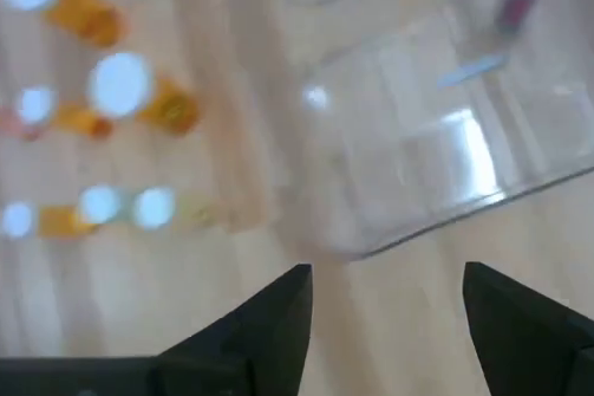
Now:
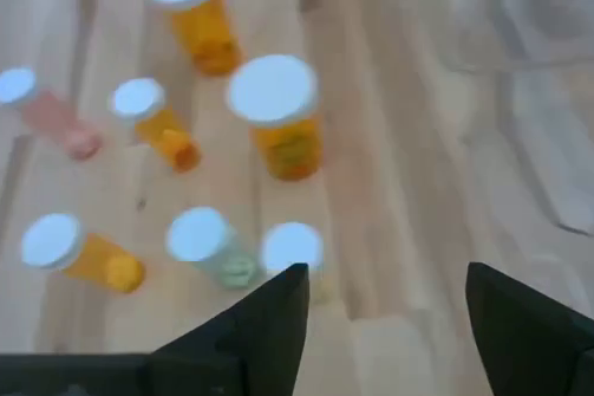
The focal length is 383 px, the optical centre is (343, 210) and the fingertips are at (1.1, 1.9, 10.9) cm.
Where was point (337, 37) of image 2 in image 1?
out of view
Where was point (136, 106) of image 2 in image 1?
[37, 114]
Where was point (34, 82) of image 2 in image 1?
out of view
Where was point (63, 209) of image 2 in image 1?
[31, 182]
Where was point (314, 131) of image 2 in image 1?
[181, 96]
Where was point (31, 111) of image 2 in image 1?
out of view
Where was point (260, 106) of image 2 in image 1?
[117, 104]
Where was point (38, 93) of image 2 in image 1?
out of view
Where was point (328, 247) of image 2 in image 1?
[213, 185]
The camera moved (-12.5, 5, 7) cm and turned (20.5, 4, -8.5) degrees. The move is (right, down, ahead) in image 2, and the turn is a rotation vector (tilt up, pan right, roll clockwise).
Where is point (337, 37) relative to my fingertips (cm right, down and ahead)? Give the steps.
Match in image 1: out of view, so can't triangulate
Depth by eye ≈ 30.4 cm
Right of the camera = (x - centre x) · depth / focal length = (337 - 343) · 30.4 / 383 = -0.5 cm
Down from the camera = (y - centre y) · depth / focal length = (37 - 210) · 30.4 / 383 = -13.7 cm
Offset = (right, down, depth) - fingertips = (-0.5, -13.7, 30.4) - (1.1, 1.9, 10.9) = (-1.6, -15.6, 19.5) cm
Between the fingers? no
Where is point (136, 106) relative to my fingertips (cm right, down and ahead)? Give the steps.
Match in image 1: (37, 114)
Lens distortion: small
Corrected for the turn = (37, 114) rotated by (-20.5, -4, 8.5) degrees = (14, 205)
Shift in x = 14 - 136 = -122 px
Pixels from centre = 14 - 343 = -329 px
Depth = (focal length · move right - pixels from centre · move ahead) / shift = (383 · (-12.5) - (-329) · 7) / (-122) = (-4787.5 - (-2303)) / (-122) = -2484.5 / (-122) = 20.4 cm
Right of the camera = (x - centre x) · depth / focal length = (136 - 343) · 20.4 / 383 = -11.0 cm
Down from the camera = (y - centre y) · depth / focal length = (106 - 210) · 20.4 / 383 = -5.5 cm
Offset = (right, down, depth) - fingertips = (-11.0, -5.5, 20.4) - (1.1, 1.9, 10.9) = (-12.1, -7.4, 9.5) cm
Between the fingers? no
